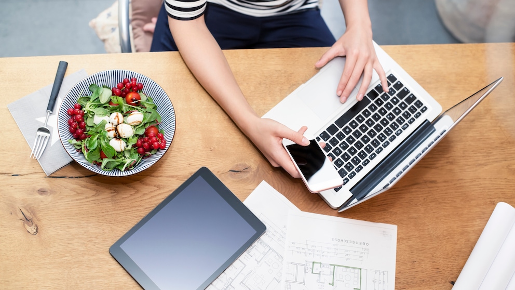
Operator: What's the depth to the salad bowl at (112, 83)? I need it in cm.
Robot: 108.8cm
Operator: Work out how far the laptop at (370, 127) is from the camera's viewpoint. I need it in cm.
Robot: 114.3cm
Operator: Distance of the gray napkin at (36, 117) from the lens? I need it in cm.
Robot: 110.4cm
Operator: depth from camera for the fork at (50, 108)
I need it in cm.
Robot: 109.8cm
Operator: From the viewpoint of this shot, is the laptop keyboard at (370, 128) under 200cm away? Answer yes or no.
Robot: yes
